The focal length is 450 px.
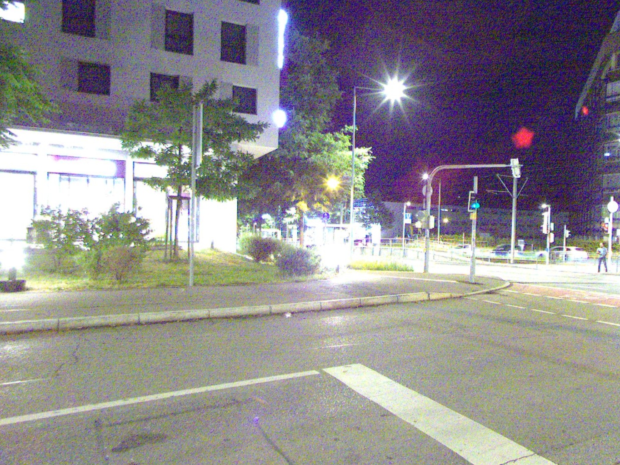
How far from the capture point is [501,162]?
79.1 ft

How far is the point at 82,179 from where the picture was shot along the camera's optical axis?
1951cm

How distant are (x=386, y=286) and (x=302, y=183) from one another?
20.9 metres

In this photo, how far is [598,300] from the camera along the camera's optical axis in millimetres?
10412

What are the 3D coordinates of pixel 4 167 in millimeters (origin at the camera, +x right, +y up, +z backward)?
(-12065, 2460, -18257)

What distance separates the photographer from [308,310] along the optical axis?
26.7ft

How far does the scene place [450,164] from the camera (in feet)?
74.4

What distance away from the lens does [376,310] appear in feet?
27.4

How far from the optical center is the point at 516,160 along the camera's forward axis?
2469 centimetres

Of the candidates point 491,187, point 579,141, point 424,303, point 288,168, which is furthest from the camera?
point 579,141

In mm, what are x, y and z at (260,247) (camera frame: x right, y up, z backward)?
(-1921, -577, -17529)

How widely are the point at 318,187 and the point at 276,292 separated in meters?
23.0

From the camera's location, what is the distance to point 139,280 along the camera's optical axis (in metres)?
9.75

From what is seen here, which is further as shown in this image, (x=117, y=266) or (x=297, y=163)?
(x=297, y=163)

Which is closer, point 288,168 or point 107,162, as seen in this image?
point 107,162

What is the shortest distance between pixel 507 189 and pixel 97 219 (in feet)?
114

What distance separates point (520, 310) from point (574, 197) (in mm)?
82006

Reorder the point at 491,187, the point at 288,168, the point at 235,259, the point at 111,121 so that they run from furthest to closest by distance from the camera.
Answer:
the point at 491,187
the point at 288,168
the point at 111,121
the point at 235,259

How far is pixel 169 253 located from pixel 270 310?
7963 mm

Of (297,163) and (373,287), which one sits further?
(297,163)

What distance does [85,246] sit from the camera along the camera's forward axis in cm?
1211

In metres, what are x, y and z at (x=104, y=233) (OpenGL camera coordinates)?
(-5.28, -0.02, -11.75)

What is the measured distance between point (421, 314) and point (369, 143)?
2595 cm
